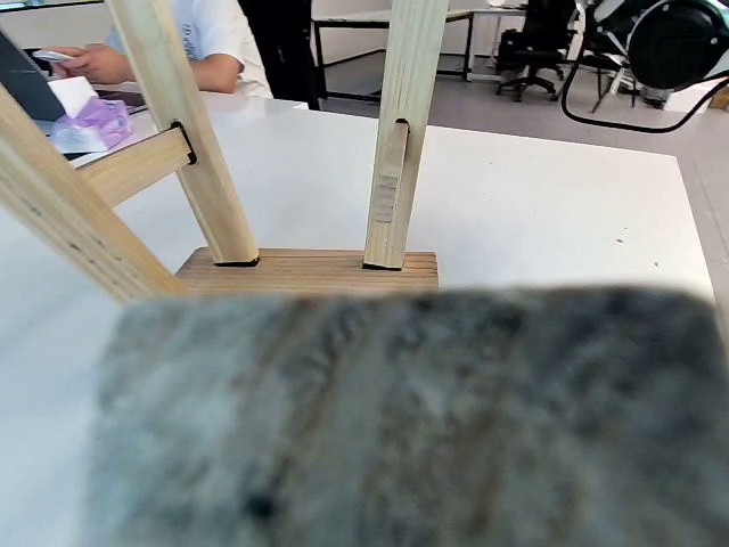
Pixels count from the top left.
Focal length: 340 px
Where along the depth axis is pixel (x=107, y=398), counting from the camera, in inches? 9.2
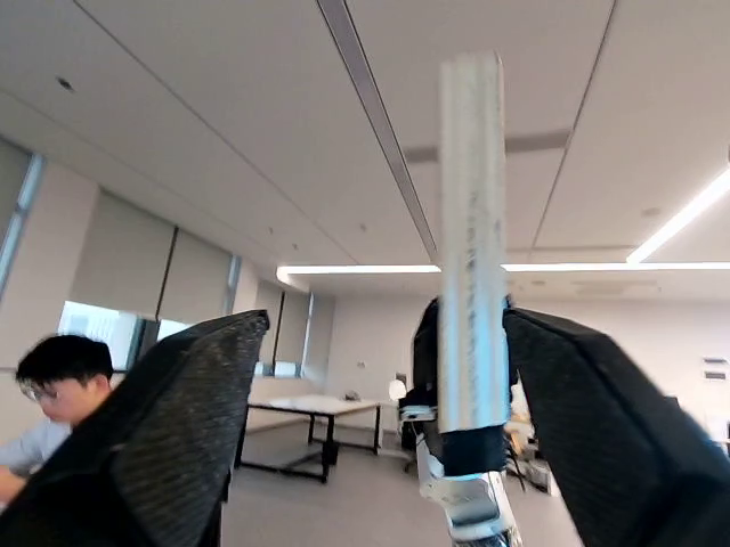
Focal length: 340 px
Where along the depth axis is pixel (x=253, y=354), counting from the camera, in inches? 3.6
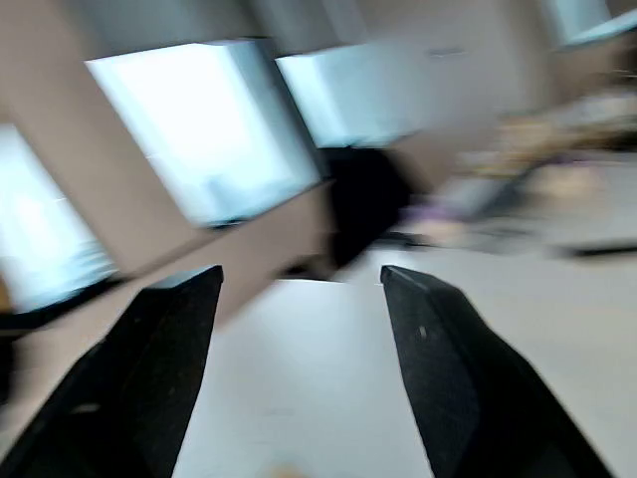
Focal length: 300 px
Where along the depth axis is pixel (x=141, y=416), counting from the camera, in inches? 2.4
